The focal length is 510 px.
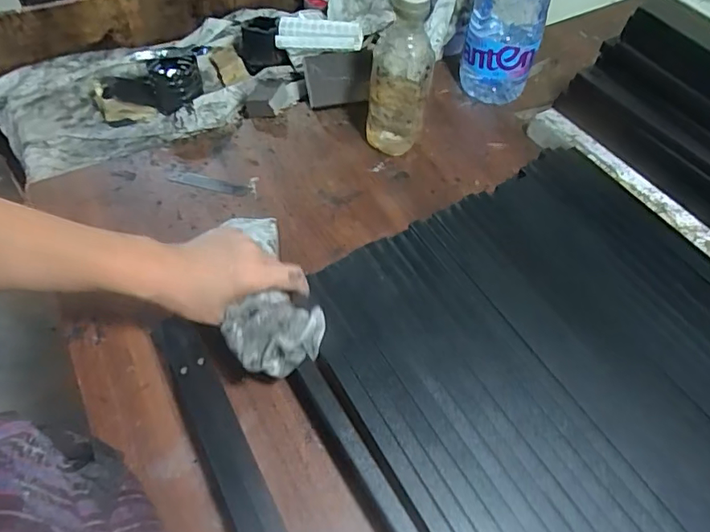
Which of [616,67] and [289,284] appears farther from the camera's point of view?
[616,67]

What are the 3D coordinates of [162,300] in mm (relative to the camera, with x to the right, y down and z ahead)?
(-155, 26, 429)

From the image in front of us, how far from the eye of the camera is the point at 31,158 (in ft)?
2.191

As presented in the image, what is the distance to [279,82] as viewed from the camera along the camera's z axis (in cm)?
72.9

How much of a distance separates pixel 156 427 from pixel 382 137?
41.6 centimetres

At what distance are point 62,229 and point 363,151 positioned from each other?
15.04 inches

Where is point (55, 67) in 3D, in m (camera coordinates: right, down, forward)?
(-0.427, -0.285, 0.737)

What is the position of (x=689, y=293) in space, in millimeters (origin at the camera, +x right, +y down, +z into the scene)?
(354, 29, 528)

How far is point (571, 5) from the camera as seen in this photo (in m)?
0.873

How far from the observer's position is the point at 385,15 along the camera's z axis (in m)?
0.742

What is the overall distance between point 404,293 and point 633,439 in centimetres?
23.7

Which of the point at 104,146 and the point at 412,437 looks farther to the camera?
the point at 104,146

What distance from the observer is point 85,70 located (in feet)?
2.403

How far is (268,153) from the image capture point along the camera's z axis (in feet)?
2.193

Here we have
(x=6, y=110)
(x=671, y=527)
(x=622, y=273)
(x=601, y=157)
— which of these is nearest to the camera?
(x=671, y=527)

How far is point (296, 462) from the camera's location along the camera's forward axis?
1.528 ft

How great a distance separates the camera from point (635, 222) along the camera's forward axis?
0.571 meters

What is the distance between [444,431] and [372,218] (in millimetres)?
270

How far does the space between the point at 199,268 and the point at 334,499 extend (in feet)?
0.734

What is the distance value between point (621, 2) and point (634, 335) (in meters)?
0.645

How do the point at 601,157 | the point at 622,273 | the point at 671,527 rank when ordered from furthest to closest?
the point at 601,157, the point at 622,273, the point at 671,527

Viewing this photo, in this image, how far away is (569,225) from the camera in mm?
561
